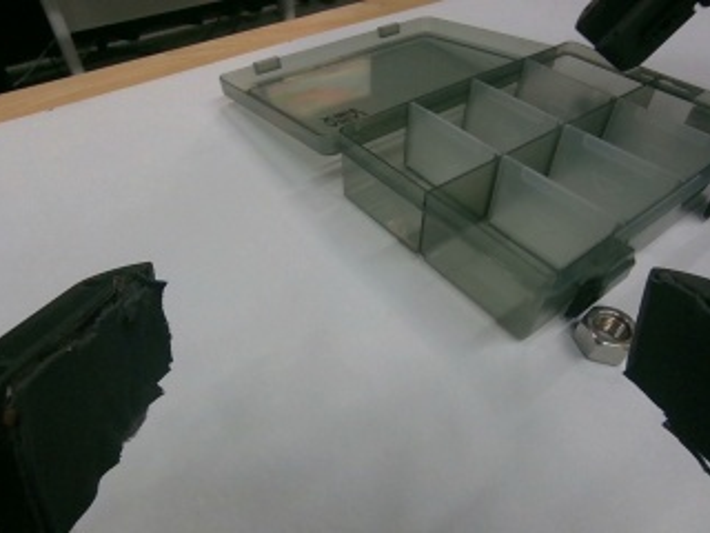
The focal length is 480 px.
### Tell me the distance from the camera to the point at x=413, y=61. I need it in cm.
39.5 centimeters

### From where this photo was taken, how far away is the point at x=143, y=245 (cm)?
24.1 centimeters

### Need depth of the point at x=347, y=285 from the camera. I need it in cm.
22.5 centimeters

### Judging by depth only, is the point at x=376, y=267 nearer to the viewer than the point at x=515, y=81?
Yes

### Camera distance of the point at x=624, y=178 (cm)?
23.2 centimeters

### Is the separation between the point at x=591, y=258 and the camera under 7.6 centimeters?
No

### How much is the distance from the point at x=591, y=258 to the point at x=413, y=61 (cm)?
27.1 centimeters

